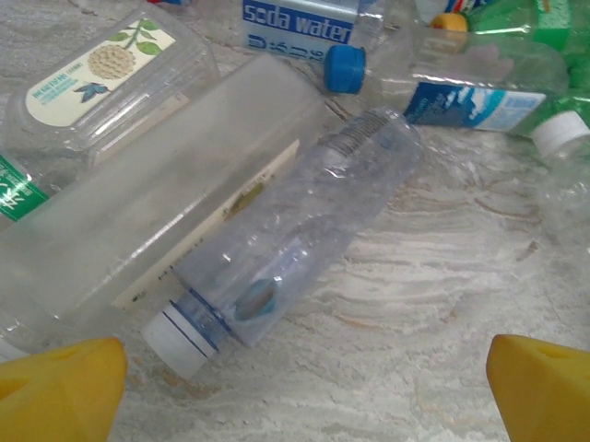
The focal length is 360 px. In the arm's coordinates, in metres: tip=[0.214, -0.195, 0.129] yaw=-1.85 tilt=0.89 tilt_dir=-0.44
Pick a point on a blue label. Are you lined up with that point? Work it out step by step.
Blue label: pixel (437, 105)
Where the gripper would land, going straight down: (265, 373)
Gap right in the image ≈ 0.105 m
Gap up in the image ≈ 0.164 m
Image right, in the arm's axes = (cos(yaw), sin(yaw)) = (cos(-1.85), sin(-1.85)) = (-0.276, -0.961)
Image up, in the arm's axes = (-sin(yaw), cos(yaw)) = (0.961, -0.276)
Move = gap right × image right + gap up × image up = 0.105 × (-0.276, -0.961) + 0.164 × (0.961, -0.276) = (0.129, -0.146) m
Target = tip + move = (0.214, -0.195) + (0.129, -0.146) = (0.343, -0.341) m
Length of the move = √(0.129² + (-0.146)²) = 0.195 m
Lined up (within 0.02 m)? 0.195 ≥ 0.02, so no
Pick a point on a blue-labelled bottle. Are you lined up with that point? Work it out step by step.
Blue-labelled bottle: pixel (267, 255)
Where the gripper would land, going straight down: (265, 373)
Gap right in the image ≈ -0.005 m
Gap up in the image ≈ 0.051 m
Image right, in the arm's axes = (cos(yaw), sin(yaw)) = (cos(-1.85), sin(-1.85)) = (-0.276, -0.961)
Image up, in the arm's axes = (-sin(yaw), cos(yaw)) = (0.961, -0.276)
Move = gap right × image right + gap up × image up = -0.005 × (-0.276, -0.961) + 0.051 × (0.961, -0.276) = (0.050, -0.009) m
Target = tip + move = (0.214, -0.195) + (0.050, -0.009) = (0.264, -0.204) m
Length of the move = √(0.050² + (-0.009)²) = 0.051 m
Lined up (within 0.02 m)? 0.051 ≥ 0.02, so no
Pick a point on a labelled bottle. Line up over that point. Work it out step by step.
Labelled bottle: pixel (449, 78)
Where the gripper would land, going straight down: (265, 373)
Gap right in the image ≈ 0.104 m
Gap up in the image ≈ 0.170 m
Image right, in the arm's axes = (cos(yaw), sin(yaw)) = (cos(-1.85), sin(-1.85)) = (-0.276, -0.961)
Image up, in the arm's axes = (-sin(yaw), cos(yaw)) = (0.961, -0.276)
Move = gap right × image right + gap up × image up = 0.104 × (-0.276, -0.961) + 0.170 × (0.961, -0.276) = (0.135, -0.147) m
Target = tip + move = (0.214, -0.195) + (0.135, -0.147) = (0.349, -0.342) m
Length of the move = √(0.135² + (-0.147)²) = 0.200 m
Lined up to begin with (within 0.02 m)? 0.200 ≥ 0.02, so no
